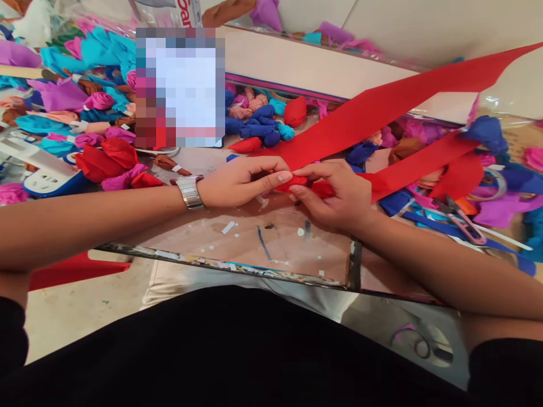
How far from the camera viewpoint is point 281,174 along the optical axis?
21.0cm

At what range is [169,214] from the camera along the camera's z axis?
213 millimetres

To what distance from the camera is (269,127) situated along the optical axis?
29.5cm

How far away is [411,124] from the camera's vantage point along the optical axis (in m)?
0.381

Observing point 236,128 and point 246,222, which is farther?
point 236,128

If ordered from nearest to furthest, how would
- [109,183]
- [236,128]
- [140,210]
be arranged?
[140,210] < [109,183] < [236,128]

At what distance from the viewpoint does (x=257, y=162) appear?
0.711 feet

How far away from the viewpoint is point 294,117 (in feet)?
1.087

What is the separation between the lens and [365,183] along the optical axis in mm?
210

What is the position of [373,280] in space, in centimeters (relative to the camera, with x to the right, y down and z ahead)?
(15.1, 15.6, 29.0)

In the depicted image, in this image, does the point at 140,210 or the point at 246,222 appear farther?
the point at 246,222

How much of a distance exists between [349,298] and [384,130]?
525 millimetres

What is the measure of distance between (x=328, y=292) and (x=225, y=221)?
1.259 ft

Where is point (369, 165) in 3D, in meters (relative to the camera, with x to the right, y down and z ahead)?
(0.173, -0.091, 0.348)

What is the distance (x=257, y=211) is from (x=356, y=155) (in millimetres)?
209

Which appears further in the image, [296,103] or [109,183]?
[296,103]

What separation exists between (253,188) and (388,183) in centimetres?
22.9

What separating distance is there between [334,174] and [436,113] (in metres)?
0.345

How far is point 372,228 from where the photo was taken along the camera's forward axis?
24.8cm

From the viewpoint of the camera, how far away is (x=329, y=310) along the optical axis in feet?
1.454

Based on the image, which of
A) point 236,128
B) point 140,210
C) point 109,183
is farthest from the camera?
point 236,128

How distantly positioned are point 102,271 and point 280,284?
0.758 meters

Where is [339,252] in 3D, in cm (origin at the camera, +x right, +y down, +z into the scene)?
(10.2, 10.0, 29.1)
